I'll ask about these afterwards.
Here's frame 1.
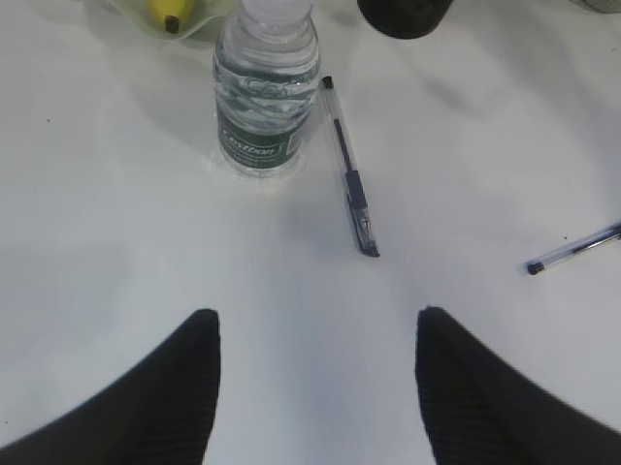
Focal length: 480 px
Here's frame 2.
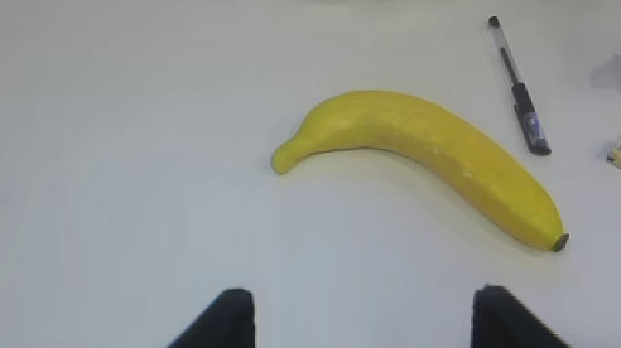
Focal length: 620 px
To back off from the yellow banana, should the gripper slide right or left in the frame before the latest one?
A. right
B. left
A.
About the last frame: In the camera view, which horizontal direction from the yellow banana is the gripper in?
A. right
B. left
B.
